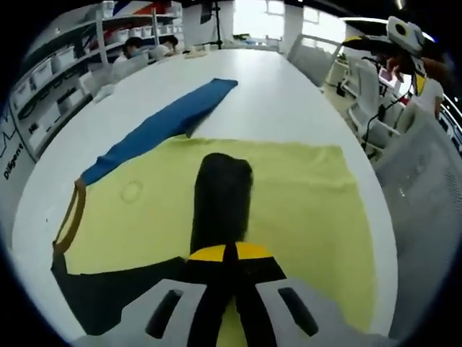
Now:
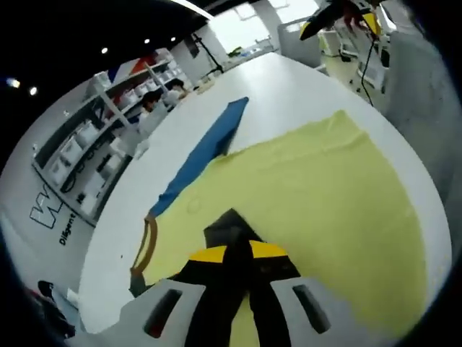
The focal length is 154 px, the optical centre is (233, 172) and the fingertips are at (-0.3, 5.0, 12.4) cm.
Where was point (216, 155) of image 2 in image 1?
[177, 133]
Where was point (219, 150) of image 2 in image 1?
[182, 129]
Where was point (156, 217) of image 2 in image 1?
[87, 185]
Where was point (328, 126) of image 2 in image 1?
[317, 157]
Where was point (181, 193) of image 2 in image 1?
[122, 165]
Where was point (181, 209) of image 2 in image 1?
[117, 186]
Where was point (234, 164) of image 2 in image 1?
[196, 153]
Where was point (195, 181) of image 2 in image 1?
[142, 155]
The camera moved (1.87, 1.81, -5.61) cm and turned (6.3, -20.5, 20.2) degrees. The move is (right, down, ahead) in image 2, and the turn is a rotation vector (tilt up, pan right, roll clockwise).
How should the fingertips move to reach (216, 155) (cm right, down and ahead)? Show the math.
Same point in image 1: (177, 133)
Lens distortion: too large to triangulate
Estimated depth ≈ 29.8 cm
Right of the camera ≈ -3.5 cm
Down from the camera ≈ -3.3 cm
From the fingertips = (right, down, depth) − fingertips = (-3.5, -3.3, 29.8) − (-0.3, 5.0, 12.4) = (-3.2, -8.3, 17.4) cm
Between the fingers? no
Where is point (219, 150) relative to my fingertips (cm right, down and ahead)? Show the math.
Same point in image 1: (182, 129)
Lens distortion: too large to triangulate
Estimated depth ≈ 30.2 cm
Right of the camera ≈ -2.9 cm
Down from the camera ≈ -4.4 cm
From the fingertips = (right, down, depth) − fingertips = (-2.9, -4.4, 30.2) − (-0.3, 5.0, 12.4) = (-2.6, -9.4, 17.8) cm
Between the fingers? no
